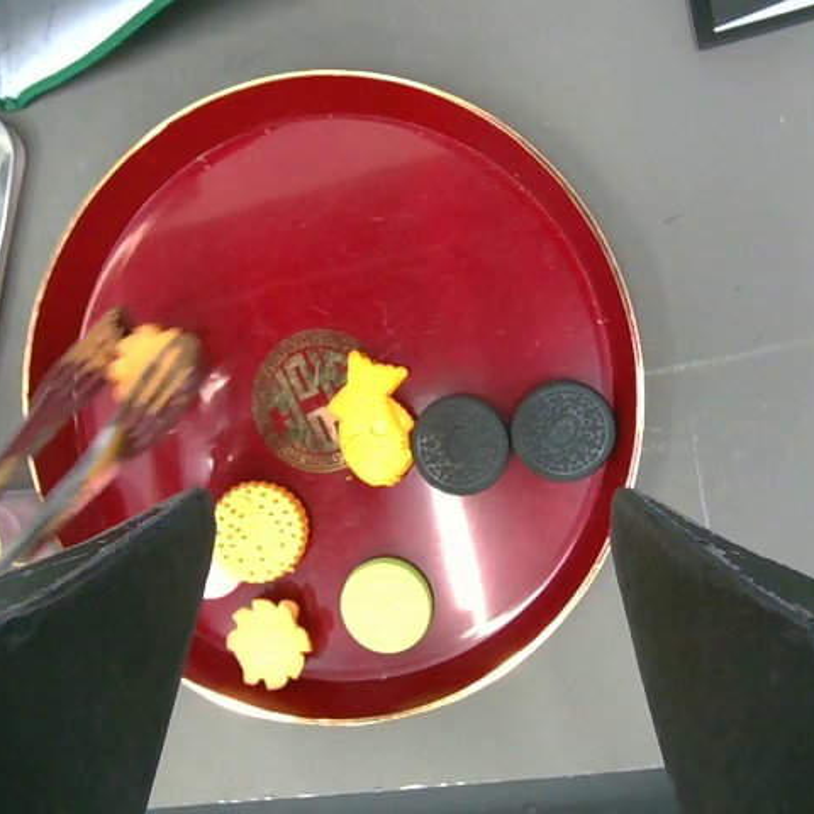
Query: With a reach of 11 cm from the fingertips, would the gripper be unable to touch the flower-shaped orange cookie at (153, 360) without moving the arm?
Result: Yes.
Query: Across the image, toward the flower-shaped orange cookie at (153, 360), which way does the red plate at (394, 170) need to go? Left or right?
Result: left
Query: To reach the red plate at (394, 170) in this image, which way should the flower-shaped orange cookie at (153, 360) go vertically?
Result: up
